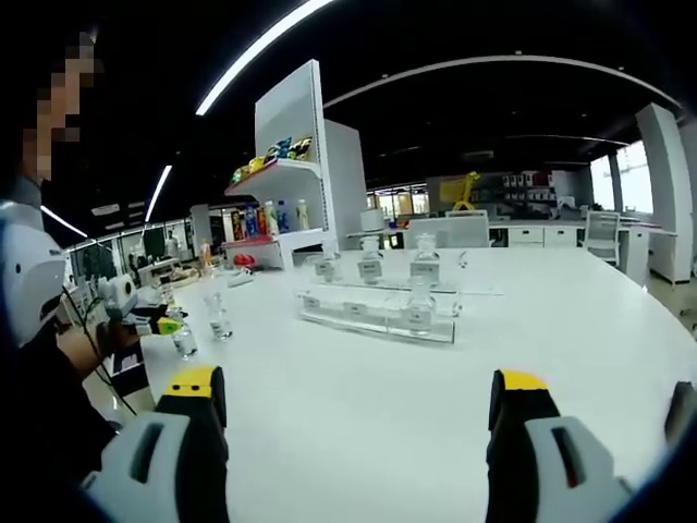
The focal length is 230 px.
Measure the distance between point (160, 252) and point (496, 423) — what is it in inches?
311.35

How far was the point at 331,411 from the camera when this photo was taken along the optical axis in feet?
0.71

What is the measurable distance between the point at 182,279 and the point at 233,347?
960mm

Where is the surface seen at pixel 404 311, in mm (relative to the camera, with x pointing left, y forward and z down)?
(-74, 351, 77)

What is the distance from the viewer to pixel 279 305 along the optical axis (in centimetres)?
58.6

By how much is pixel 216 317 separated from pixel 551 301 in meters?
0.70

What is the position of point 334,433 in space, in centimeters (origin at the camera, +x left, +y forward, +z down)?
(2.3, 18.3, 17.2)

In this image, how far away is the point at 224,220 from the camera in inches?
252.28

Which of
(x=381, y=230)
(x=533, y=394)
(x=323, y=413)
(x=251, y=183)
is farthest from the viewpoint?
(x=381, y=230)

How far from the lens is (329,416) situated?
0.21m

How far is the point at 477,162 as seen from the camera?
439.1cm

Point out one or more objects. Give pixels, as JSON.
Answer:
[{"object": "clear reagent rack", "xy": [376, 308]}]

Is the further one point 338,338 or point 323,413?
point 338,338

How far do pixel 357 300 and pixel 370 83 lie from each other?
305.0 cm

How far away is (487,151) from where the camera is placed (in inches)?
166.06

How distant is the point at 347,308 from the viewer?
1.360 feet

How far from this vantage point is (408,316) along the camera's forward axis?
34.7cm

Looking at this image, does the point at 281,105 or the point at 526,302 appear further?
the point at 281,105
